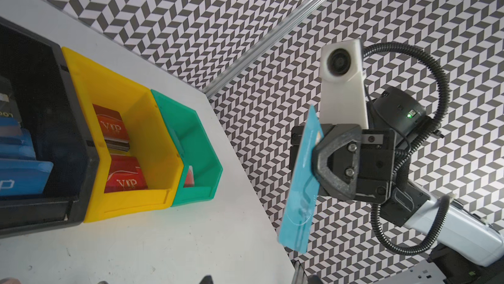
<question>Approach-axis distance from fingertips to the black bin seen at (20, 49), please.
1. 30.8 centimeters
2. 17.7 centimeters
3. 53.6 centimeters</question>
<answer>2. 17.7 centimeters</answer>
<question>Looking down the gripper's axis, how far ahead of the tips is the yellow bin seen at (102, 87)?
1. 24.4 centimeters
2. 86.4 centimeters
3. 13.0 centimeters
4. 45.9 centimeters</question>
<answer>1. 24.4 centimeters</answer>
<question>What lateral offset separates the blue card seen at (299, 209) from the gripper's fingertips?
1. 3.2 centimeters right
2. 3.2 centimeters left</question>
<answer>1. 3.2 centimeters right</answer>
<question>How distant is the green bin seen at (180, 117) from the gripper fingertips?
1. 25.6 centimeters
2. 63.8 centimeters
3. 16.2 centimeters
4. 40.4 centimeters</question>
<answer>4. 40.4 centimeters</answer>
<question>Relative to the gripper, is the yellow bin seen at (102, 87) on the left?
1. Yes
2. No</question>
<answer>1. Yes</answer>
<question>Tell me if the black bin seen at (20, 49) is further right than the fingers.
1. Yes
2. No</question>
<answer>2. No</answer>
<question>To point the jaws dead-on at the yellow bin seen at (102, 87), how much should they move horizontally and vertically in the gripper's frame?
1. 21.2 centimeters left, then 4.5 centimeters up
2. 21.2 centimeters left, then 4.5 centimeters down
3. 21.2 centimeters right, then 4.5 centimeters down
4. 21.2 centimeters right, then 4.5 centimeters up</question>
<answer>1. 21.2 centimeters left, then 4.5 centimeters up</answer>
